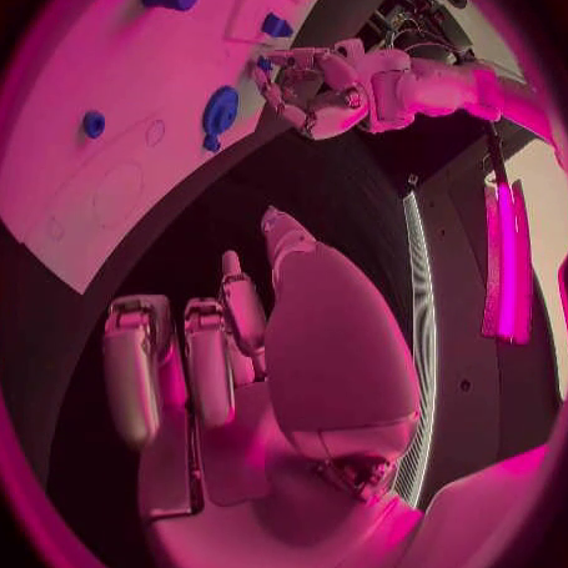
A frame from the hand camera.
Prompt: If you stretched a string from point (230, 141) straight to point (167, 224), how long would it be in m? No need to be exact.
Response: 0.17

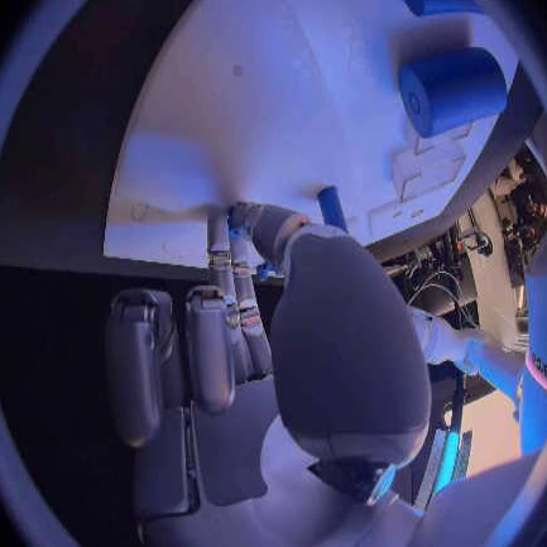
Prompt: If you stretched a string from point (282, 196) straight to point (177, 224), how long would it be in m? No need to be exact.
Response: 0.10

